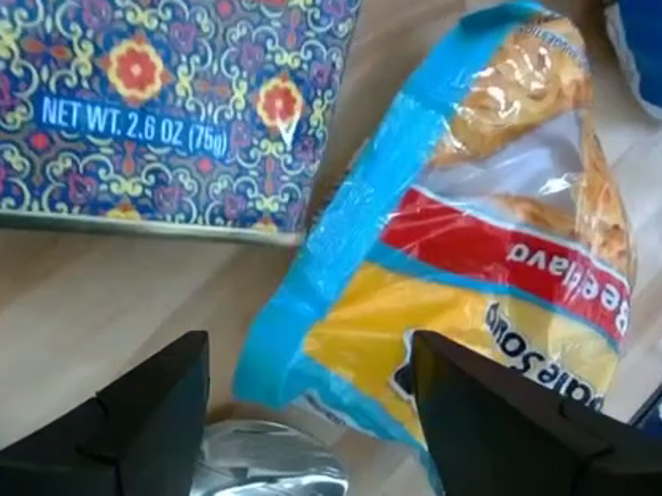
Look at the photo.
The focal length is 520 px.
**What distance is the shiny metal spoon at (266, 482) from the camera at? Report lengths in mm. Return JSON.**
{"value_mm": 139}

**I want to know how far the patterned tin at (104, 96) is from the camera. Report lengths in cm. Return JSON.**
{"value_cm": 6.4}

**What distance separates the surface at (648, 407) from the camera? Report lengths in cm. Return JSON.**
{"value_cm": 34.4}

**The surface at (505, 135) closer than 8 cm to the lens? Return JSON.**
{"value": false}

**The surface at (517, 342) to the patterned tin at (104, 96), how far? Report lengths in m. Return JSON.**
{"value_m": 0.105}

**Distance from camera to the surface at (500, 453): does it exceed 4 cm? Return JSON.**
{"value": true}

